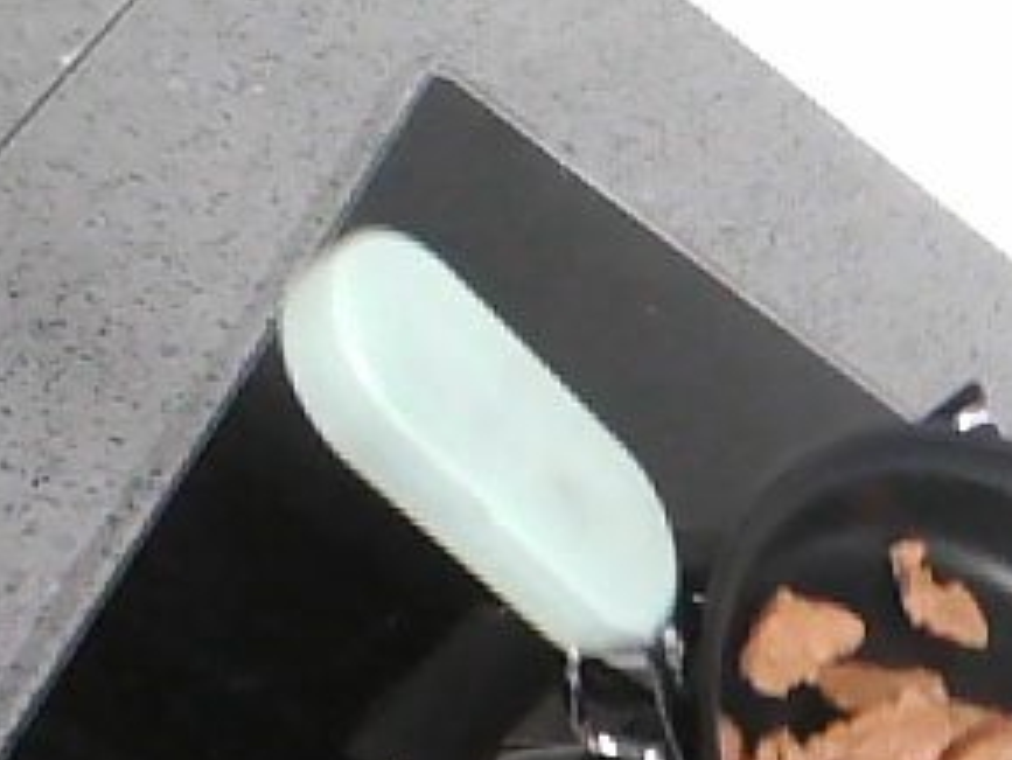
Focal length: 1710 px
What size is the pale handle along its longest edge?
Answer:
It's 65 mm long.
